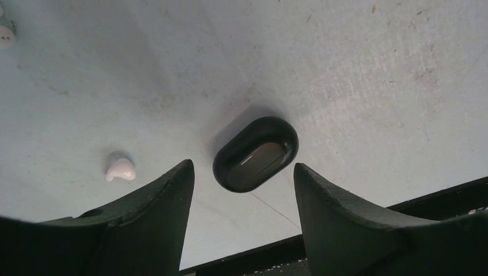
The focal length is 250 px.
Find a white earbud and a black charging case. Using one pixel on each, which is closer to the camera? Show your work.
White earbud: at (121, 171), depth: about 18.5 cm
Black charging case: at (259, 152), depth: about 16.0 cm
Depths: 16.0 < 18.5
Closer: black charging case
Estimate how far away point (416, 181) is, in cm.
19.8
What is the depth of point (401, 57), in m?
0.149
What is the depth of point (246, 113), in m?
0.171
